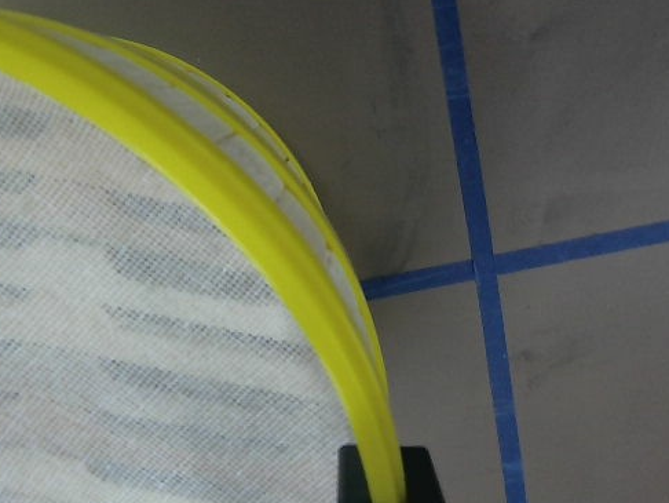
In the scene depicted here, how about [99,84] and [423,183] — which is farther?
[423,183]

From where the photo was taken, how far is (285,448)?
0.526 ft

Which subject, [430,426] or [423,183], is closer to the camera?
[423,183]

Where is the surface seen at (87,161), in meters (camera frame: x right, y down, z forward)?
(-0.056, -0.020, 0.146)

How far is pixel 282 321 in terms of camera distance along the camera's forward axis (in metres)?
0.15

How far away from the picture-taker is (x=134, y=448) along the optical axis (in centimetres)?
16.3

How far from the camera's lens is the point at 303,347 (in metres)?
0.15

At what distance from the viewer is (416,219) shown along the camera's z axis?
283mm

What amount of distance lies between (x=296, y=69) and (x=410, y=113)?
0.05 metres

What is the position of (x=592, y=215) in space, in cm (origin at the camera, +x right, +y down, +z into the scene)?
(11.6, -1.6, 28.4)

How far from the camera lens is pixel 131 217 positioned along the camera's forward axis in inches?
5.87

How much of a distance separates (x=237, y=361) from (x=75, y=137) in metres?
0.06

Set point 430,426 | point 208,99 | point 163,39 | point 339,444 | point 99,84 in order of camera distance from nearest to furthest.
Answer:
point 99,84 < point 208,99 < point 339,444 < point 163,39 < point 430,426

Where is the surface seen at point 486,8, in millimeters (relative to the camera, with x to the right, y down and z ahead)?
(63, -101, 262)

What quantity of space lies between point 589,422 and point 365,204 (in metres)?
0.15

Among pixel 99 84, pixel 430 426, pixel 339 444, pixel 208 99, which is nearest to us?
pixel 99 84

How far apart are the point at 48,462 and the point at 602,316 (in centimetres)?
24.0

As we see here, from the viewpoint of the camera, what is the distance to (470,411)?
0.31 meters

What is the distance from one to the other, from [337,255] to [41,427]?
3.50 inches

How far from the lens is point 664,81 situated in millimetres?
271

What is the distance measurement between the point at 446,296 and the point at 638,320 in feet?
0.30

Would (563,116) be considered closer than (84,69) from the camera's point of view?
No

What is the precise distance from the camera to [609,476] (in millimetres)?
317
